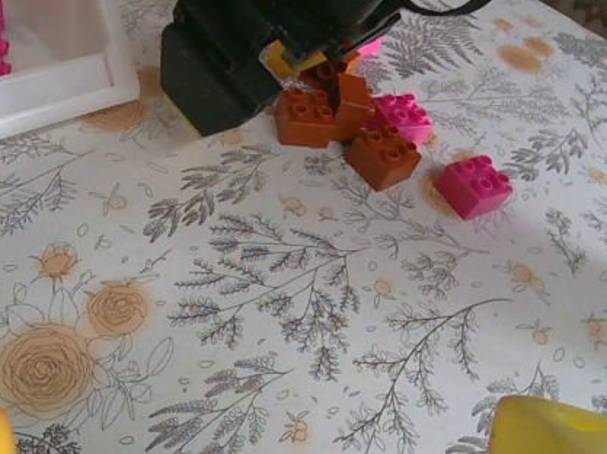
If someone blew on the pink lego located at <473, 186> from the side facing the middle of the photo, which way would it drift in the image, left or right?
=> right
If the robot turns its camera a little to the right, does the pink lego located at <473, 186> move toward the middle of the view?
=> yes
